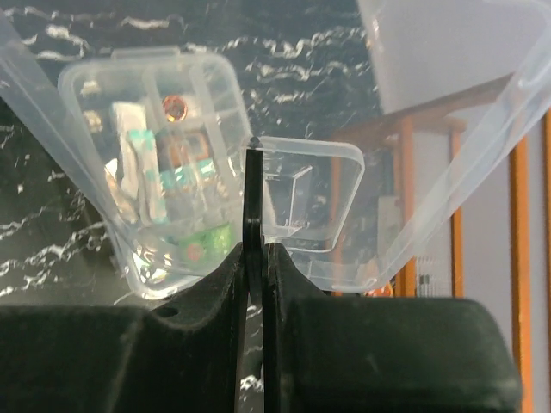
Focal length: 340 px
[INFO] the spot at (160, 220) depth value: 0.308 meters.
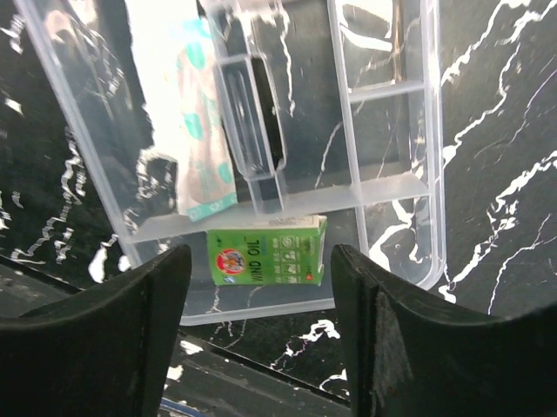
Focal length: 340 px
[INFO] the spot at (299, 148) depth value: 0.172 meters.
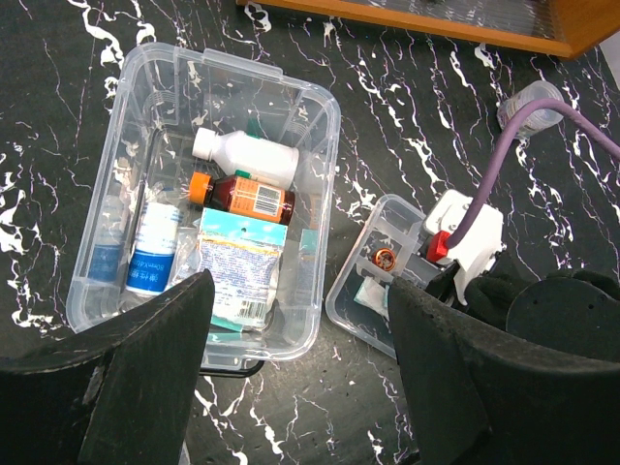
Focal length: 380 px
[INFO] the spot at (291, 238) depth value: 0.372 meters.
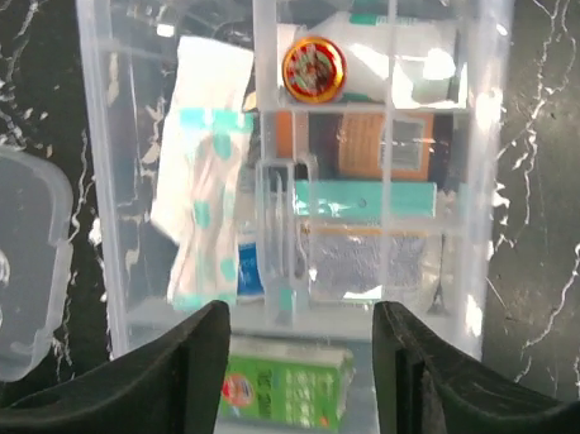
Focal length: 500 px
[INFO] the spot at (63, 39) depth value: 0.345 meters.
